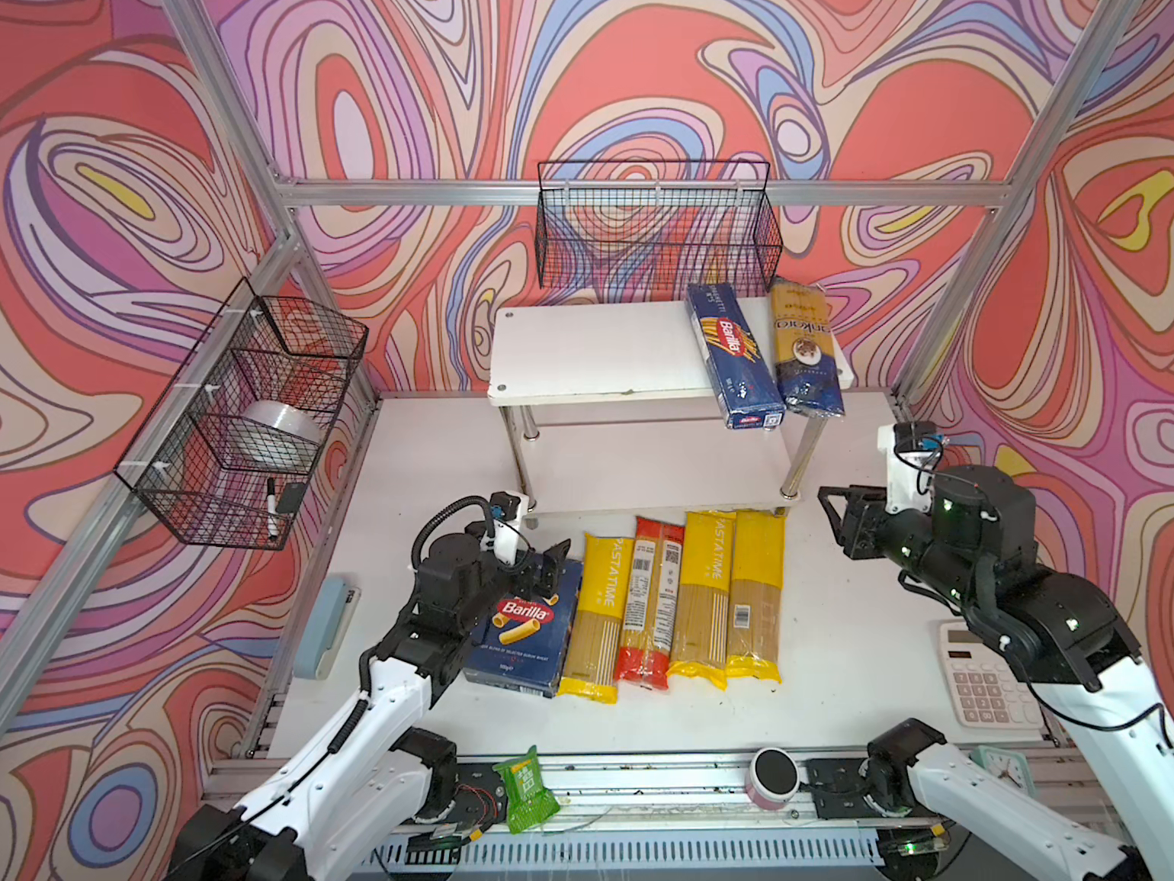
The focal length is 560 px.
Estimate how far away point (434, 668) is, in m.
0.572
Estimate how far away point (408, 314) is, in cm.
111.6
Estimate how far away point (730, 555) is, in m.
0.965
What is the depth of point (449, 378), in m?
1.242
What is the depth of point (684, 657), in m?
0.846
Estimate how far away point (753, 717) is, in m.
0.830
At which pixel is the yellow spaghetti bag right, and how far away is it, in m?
(758, 560), 0.971 m
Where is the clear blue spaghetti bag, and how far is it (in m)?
(807, 371), 0.737 m
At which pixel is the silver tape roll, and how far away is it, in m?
(277, 434), 0.707 m
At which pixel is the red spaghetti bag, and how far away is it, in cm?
(644, 651), 83.9 cm
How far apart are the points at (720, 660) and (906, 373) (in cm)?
79.7
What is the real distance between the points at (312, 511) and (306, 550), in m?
0.071
